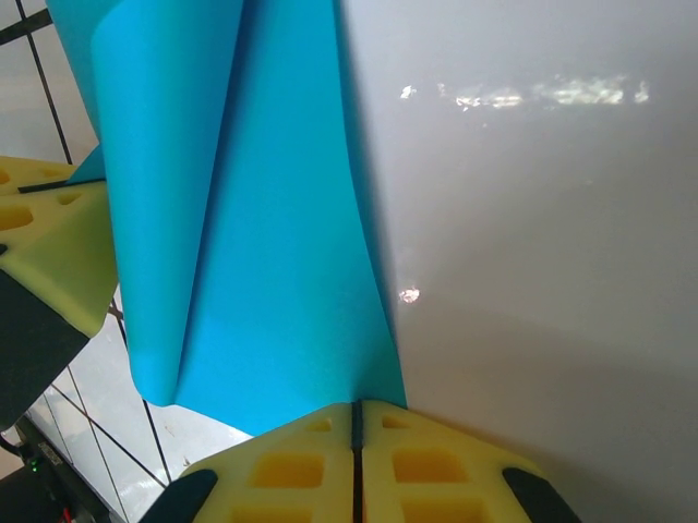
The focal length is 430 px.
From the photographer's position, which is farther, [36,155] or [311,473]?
[36,155]

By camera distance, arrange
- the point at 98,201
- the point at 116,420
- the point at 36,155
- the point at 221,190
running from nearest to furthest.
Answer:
the point at 221,190 → the point at 98,201 → the point at 36,155 → the point at 116,420

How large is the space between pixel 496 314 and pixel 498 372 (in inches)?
0.41

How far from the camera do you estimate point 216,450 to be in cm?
15.5

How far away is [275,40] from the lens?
69 millimetres

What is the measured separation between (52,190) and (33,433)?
1.403 ft

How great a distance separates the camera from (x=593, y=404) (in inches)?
2.44

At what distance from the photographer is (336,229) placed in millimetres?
77

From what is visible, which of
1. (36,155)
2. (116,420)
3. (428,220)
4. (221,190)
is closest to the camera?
(428,220)

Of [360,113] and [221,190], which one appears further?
[221,190]

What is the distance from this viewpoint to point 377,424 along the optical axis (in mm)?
77

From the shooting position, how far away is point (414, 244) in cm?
7.2

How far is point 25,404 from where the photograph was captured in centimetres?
11.1

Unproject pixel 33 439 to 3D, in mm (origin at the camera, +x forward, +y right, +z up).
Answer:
(415, -307, -169)

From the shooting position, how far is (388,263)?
0.076m

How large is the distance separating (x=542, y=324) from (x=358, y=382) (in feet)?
0.134

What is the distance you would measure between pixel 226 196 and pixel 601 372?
2.91 inches

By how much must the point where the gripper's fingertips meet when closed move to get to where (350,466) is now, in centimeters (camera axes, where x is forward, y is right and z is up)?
(-2.9, -0.2, 0.4)

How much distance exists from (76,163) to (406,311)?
0.423ft

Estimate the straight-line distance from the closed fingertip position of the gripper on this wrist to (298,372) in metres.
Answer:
0.018

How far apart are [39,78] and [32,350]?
0.092 meters

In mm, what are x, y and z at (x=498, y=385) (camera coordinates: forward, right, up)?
(71, 25, -20)

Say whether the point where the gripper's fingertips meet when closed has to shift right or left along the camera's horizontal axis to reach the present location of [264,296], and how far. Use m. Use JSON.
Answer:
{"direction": "left", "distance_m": 0.021}

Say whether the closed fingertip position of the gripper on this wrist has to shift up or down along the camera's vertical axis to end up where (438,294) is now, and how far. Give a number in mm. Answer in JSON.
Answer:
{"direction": "up", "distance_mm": 30}

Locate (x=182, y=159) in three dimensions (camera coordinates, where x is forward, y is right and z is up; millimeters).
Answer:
(75, -29, 19)

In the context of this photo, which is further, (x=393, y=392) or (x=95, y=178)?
(x=95, y=178)

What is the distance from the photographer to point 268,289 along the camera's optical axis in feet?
0.311
